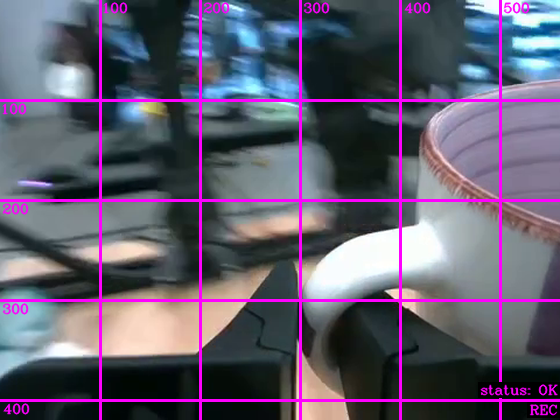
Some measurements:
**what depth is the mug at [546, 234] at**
6.0 centimeters

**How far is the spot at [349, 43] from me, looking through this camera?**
28.4 centimeters

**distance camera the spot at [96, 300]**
60.5 centimeters

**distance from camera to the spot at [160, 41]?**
46.4 centimeters

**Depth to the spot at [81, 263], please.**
57.9 centimeters

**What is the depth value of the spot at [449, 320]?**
8.4 centimeters

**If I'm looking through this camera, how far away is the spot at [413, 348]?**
6.0 centimeters

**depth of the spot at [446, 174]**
7.6 centimeters

